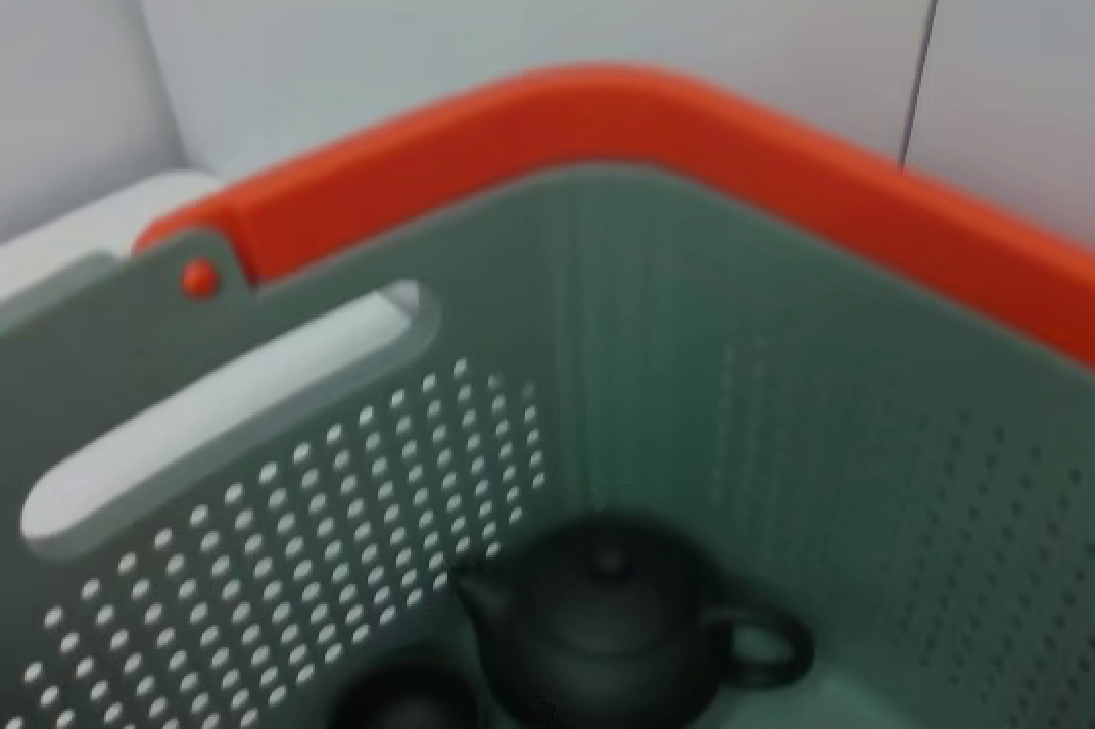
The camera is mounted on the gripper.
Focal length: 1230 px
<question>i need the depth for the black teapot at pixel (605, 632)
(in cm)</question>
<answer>37.1 cm.</answer>
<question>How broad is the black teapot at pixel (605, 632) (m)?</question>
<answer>0.080 m.</answer>
